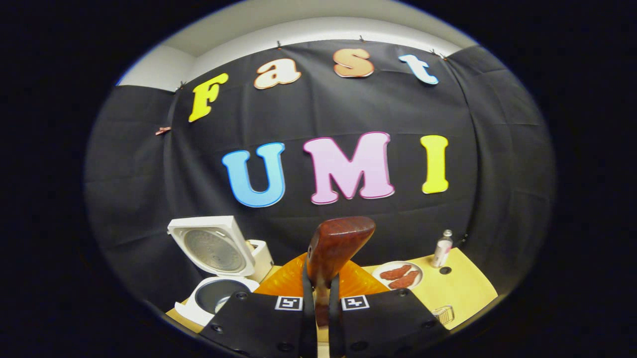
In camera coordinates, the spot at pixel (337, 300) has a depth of 6.2 cm.
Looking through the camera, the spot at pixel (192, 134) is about 65.6 cm away.
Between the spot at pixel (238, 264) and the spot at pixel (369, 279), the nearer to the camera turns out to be the spot at pixel (369, 279).
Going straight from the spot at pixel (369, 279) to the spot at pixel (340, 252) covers 3.6 cm.
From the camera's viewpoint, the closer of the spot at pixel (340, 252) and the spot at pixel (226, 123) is the spot at pixel (340, 252).
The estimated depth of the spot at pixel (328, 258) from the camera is 7.9 cm.
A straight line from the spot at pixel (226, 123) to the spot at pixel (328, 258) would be 82.6 cm long.
